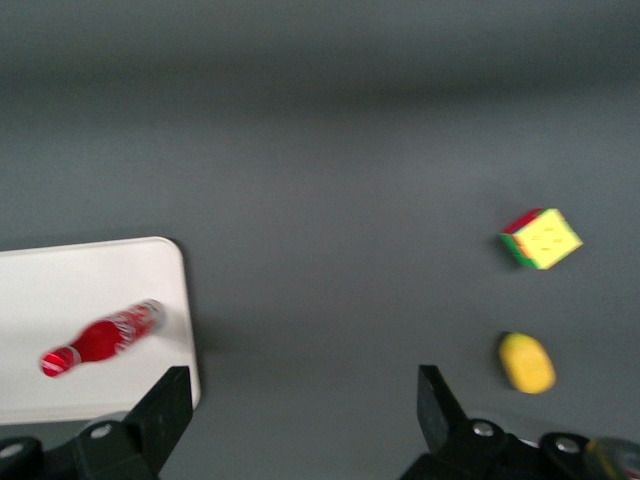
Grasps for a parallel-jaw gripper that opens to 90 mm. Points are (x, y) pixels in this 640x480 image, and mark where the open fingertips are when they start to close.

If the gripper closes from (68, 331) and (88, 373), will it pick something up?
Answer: Yes

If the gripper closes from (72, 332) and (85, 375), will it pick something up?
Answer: Yes

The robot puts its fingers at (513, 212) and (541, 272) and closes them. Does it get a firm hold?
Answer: Yes

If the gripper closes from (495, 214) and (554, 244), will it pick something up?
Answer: No

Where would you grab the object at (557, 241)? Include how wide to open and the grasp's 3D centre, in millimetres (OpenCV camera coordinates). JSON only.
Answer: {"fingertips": [[513, 262], [543, 206]], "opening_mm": 84, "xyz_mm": [275, -8, 517]}

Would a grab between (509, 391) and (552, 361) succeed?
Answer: Yes

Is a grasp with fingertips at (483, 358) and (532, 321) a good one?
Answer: No

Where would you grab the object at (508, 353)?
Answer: [[498, 370], [544, 349]]

